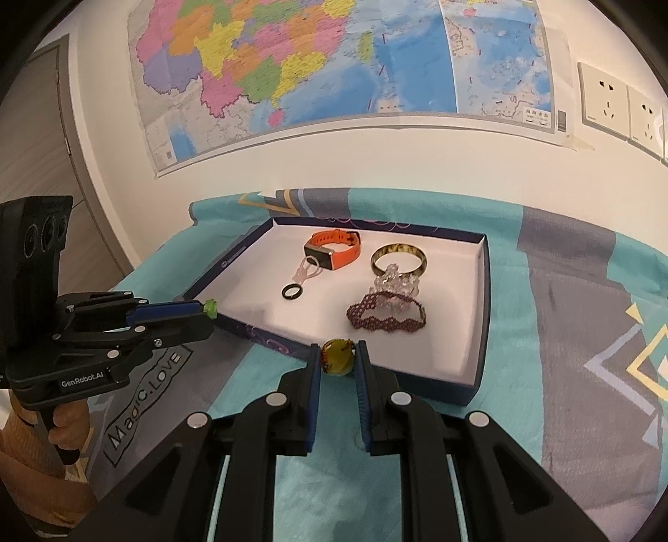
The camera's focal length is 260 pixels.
Compared with the spot at pixel (443,131), is the rounded yellow stone at (337,358) farther from the camera?
Options: Yes | No
Answer: No
Could you tell me how far apart the rounded yellow stone at (337,358) and the spot at pixel (305,109) really are?
Options: 11 cm | 20 cm | 37 cm | 66 cm
Answer: 37 cm
What's the depth of the spot at pixel (175,352) in this frame?
Options: 13 cm | 23 cm
Answer: 23 cm
What's the distance from my viewpoint to the spot at pixel (242,94)?
Options: 16 cm | 33 cm
Answer: 33 cm
What's nearer the camera in this picture, the spot at pixel (421,367) or the spot at pixel (277,347)?
Options: the spot at pixel (421,367) | the spot at pixel (277,347)
Answer: the spot at pixel (421,367)
Which sits closer to the camera, the spot at pixel (305,109) or the spot at pixel (399,85), in this frame?
Options: the spot at pixel (399,85) | the spot at pixel (305,109)
Answer: the spot at pixel (399,85)
